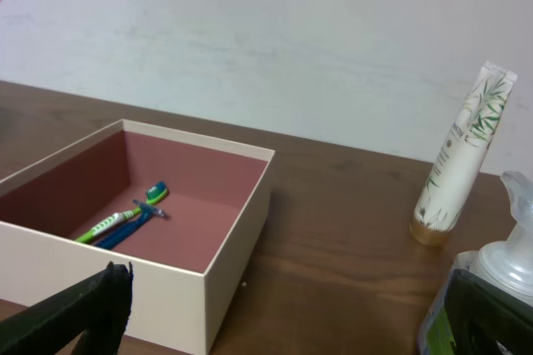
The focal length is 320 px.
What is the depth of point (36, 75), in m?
0.664
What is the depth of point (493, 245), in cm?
20.2
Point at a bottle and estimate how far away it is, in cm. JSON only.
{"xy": [446, 187], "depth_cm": 33.9}
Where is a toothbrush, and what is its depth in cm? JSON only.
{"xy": [157, 192], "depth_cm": 38.8}
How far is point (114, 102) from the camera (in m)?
0.658
